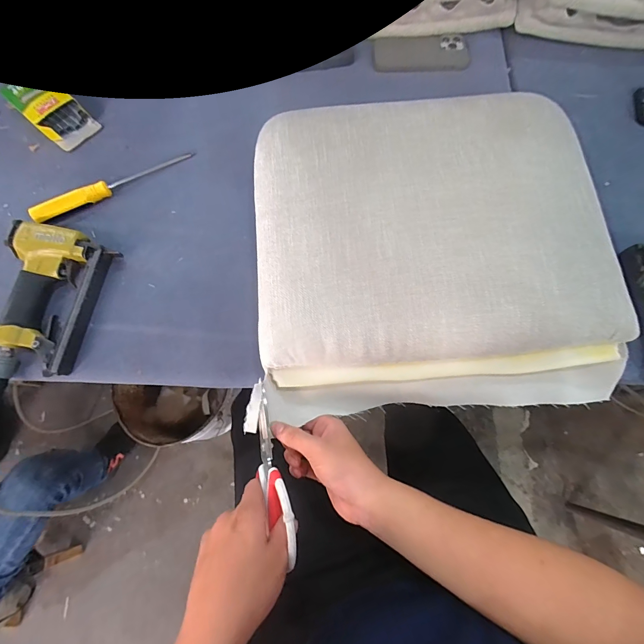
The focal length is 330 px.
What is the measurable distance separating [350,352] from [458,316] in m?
0.129

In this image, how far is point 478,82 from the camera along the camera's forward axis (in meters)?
0.593

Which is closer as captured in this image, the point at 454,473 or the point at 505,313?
the point at 505,313

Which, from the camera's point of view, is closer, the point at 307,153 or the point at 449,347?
the point at 449,347

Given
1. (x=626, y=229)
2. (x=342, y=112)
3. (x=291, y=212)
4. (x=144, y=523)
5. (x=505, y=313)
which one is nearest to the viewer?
(x=505, y=313)

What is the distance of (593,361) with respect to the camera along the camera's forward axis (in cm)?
41.0

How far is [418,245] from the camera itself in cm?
40.6

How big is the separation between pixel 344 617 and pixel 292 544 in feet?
0.344

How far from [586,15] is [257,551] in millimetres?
923

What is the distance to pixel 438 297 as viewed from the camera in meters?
0.384

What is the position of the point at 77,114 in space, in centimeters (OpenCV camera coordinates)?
(-42.0, -35.7, 57.3)

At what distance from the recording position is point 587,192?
42.7 cm

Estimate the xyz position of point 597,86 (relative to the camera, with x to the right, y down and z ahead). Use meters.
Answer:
(0.490, -0.419, 0.593)

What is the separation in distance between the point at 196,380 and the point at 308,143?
352 millimetres

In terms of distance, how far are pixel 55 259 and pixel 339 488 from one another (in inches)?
18.74

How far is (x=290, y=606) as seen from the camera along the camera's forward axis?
369 mm

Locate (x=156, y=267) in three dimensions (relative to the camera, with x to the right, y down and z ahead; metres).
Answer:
(-0.238, -0.079, 0.481)

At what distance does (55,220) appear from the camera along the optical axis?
50.8 centimetres

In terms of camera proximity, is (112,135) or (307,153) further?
(112,135)

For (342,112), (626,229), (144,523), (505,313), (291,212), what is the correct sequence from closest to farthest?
(505,313) < (291,212) < (342,112) < (626,229) < (144,523)

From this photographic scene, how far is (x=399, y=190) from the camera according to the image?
42.8 centimetres

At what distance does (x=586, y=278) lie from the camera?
1.251 ft

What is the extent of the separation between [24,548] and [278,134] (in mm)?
1000
